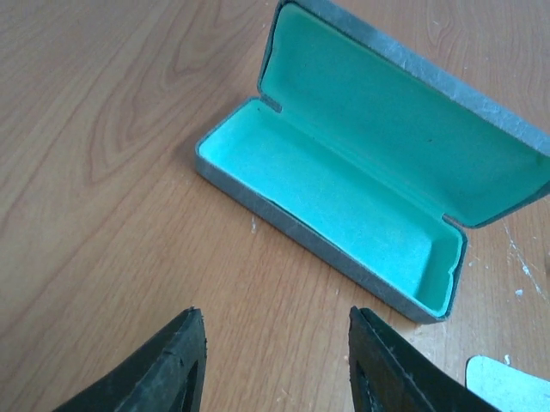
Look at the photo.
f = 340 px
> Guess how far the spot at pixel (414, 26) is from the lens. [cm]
35.9 cm
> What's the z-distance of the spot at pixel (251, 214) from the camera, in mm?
190 mm
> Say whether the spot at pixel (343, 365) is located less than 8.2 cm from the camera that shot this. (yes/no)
no
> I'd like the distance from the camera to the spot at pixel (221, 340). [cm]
15.3 cm
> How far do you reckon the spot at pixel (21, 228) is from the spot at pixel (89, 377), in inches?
3.0 in
